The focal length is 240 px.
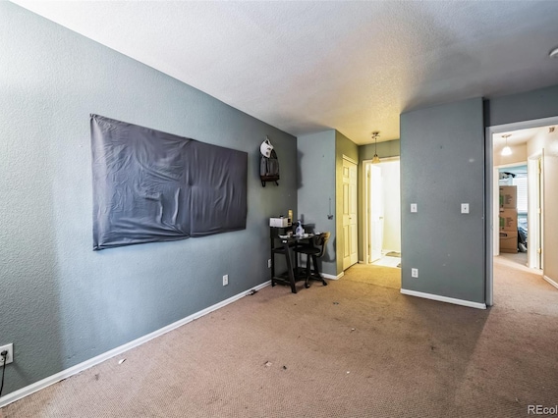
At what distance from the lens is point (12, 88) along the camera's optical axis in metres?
1.49

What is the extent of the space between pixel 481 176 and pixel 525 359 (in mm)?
1865

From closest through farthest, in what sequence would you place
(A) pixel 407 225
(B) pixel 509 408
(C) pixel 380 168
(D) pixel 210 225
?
(B) pixel 509 408
(D) pixel 210 225
(A) pixel 407 225
(C) pixel 380 168

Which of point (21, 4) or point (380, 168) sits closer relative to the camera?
point (21, 4)

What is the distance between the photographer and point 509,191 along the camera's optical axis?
6.06m

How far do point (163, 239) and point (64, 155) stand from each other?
3.23 ft

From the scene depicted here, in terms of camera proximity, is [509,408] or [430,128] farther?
[430,128]

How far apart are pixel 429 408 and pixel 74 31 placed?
11.3 feet

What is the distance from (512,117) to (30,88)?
14.8ft

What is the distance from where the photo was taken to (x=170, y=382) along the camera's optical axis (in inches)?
65.4

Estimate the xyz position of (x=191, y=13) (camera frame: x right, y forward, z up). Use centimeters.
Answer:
(-58, 156, 128)

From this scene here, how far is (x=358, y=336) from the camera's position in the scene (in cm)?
222

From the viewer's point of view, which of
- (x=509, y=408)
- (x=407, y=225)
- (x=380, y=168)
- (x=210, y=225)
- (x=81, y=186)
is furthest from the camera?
(x=380, y=168)

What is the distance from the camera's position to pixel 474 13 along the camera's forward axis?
5.21ft

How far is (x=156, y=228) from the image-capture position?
2.20 metres

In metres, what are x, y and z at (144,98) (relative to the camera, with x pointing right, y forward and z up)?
(-1.21, 2.14, 0.99)

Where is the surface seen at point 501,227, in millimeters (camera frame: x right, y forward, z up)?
(5484, 5974, -452)

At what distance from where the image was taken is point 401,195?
3.34m

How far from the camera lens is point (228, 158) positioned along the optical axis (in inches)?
115

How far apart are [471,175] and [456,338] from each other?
1.84 metres

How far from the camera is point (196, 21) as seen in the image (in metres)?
1.63

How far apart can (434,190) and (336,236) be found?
5.02 ft

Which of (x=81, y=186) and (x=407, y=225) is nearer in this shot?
(x=81, y=186)
